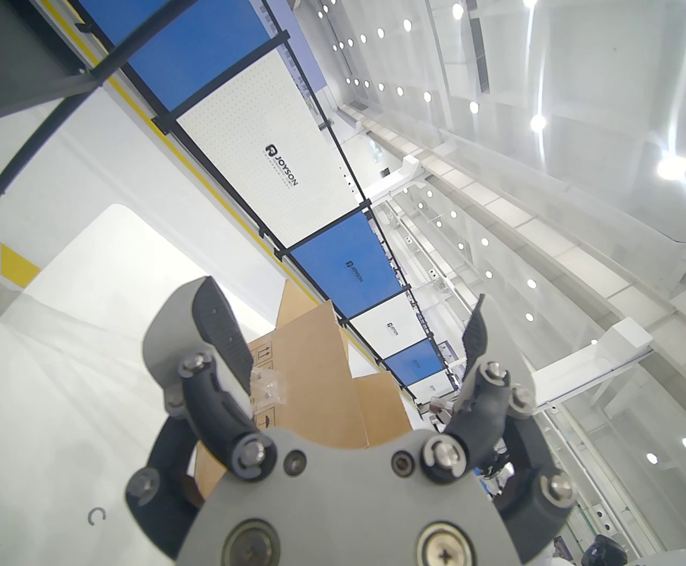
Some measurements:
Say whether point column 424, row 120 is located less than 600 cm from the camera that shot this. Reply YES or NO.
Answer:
NO
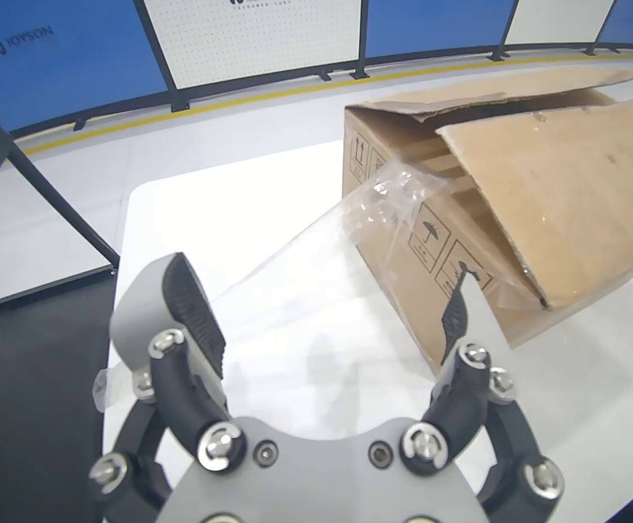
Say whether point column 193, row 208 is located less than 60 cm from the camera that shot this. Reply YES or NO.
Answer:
YES
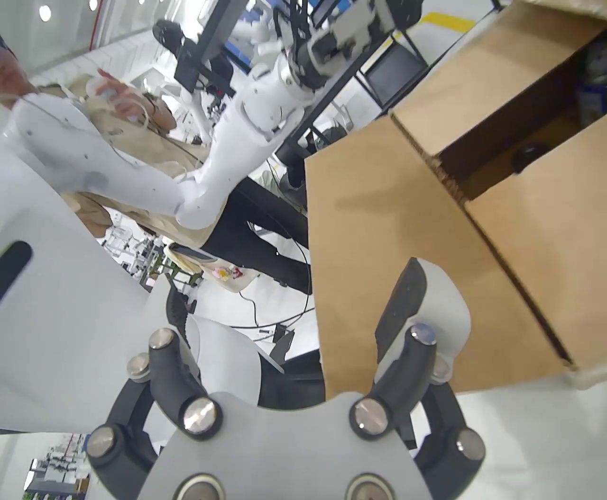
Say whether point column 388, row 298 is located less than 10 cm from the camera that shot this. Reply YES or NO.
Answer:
NO
